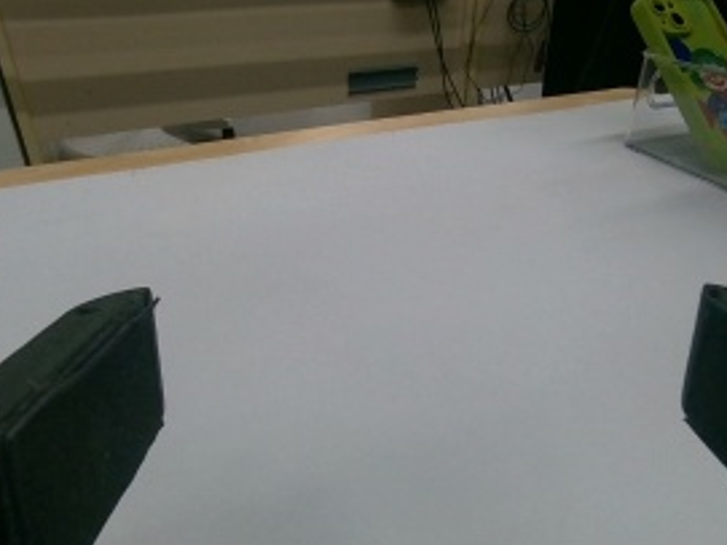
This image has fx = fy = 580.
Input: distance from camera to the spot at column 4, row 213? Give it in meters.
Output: 0.354 m
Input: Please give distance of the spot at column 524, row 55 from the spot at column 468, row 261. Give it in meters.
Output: 1.658 m
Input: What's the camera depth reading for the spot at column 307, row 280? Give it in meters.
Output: 0.296 m
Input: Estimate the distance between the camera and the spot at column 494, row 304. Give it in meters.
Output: 0.279 m
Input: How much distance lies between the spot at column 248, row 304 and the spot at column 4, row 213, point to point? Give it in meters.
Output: 0.190 m
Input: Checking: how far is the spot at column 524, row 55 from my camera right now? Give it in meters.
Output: 1.773 m
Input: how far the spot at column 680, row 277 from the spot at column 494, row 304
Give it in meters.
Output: 0.105 m
